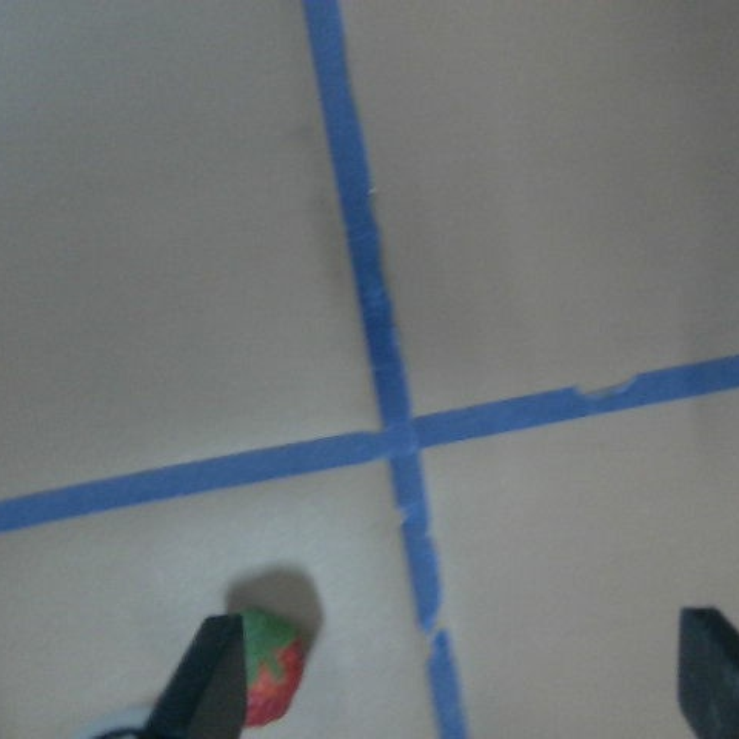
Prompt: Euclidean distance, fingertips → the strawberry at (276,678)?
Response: 2.7 in

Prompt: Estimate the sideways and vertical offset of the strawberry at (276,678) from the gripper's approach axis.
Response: left by 1.9 in, down by 1.3 in

